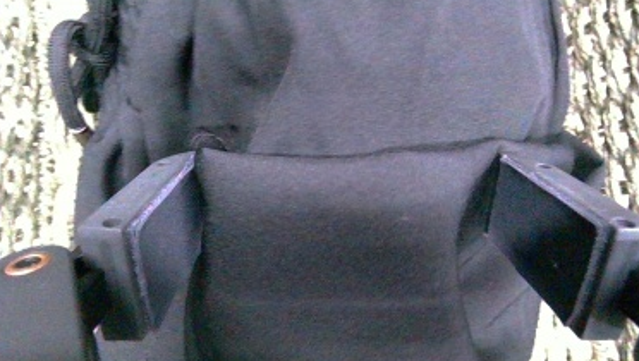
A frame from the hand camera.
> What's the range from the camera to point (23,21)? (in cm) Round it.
17 cm
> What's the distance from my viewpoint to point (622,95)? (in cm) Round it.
16 cm
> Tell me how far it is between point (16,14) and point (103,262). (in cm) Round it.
16 cm
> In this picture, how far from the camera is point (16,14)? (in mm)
165 mm
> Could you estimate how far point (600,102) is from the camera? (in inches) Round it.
7 in
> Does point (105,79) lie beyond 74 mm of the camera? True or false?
True
